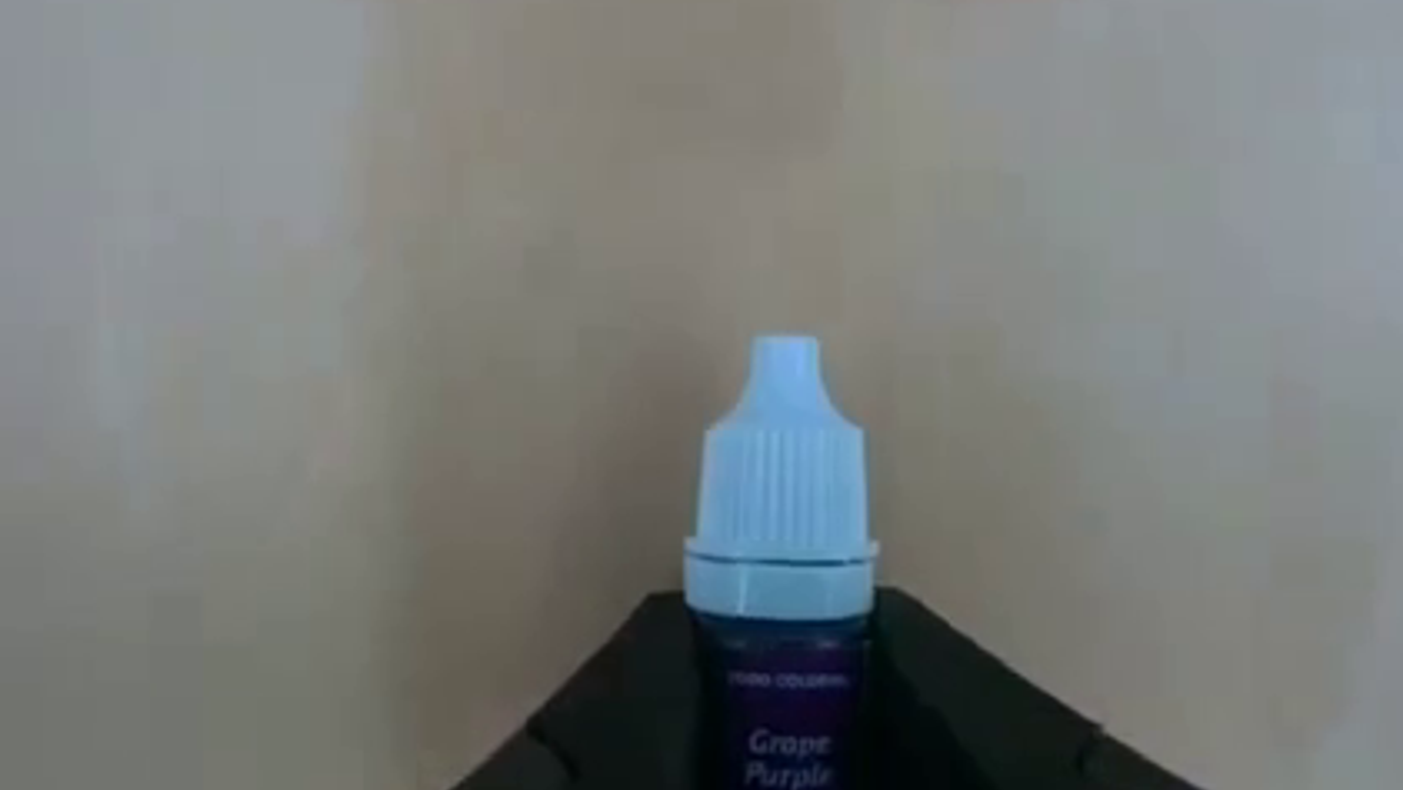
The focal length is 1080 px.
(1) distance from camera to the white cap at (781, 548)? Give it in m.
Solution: 0.09
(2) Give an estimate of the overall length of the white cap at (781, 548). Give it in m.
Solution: 0.02
